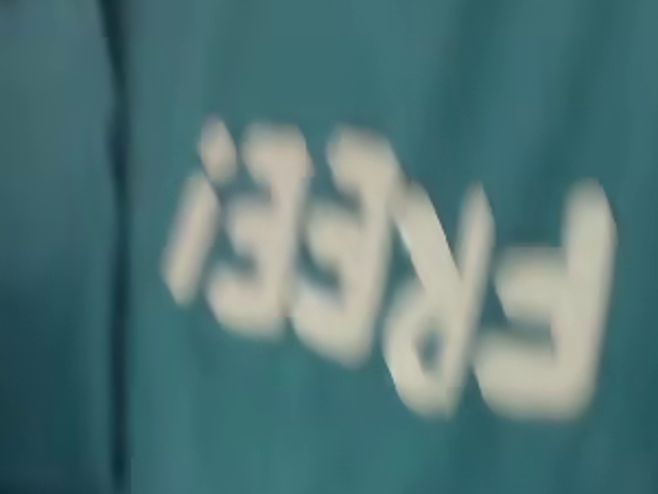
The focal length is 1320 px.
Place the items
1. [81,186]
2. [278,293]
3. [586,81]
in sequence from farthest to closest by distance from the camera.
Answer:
[81,186]
[278,293]
[586,81]

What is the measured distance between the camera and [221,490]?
1.229 ft

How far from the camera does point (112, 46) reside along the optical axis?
463mm

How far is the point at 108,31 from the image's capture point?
467mm

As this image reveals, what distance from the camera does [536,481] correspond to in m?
0.29

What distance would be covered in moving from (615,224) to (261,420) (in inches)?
4.97

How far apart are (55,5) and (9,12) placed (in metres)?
0.03

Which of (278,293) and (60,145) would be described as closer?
(278,293)

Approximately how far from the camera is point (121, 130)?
0.45m

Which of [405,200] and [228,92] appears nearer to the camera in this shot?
[405,200]

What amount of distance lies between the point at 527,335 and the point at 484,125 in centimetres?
5.5

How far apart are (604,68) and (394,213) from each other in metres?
0.07

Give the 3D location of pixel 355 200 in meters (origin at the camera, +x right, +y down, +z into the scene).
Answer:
(0.007, -0.013, 0.355)

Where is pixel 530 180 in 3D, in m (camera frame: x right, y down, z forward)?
(0.047, -0.016, 0.309)

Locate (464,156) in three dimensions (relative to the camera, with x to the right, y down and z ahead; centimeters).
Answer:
(3.4, -2.3, 32.7)

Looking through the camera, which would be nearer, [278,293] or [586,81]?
[586,81]

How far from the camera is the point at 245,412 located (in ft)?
1.23

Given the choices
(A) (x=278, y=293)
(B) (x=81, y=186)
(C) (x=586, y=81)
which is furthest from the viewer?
(B) (x=81, y=186)

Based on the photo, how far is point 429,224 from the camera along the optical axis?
1.089 feet

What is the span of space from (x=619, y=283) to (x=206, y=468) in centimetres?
14.9

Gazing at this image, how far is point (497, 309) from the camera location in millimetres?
310

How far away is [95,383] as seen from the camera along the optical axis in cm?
43.3

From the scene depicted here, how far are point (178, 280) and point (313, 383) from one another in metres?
0.07
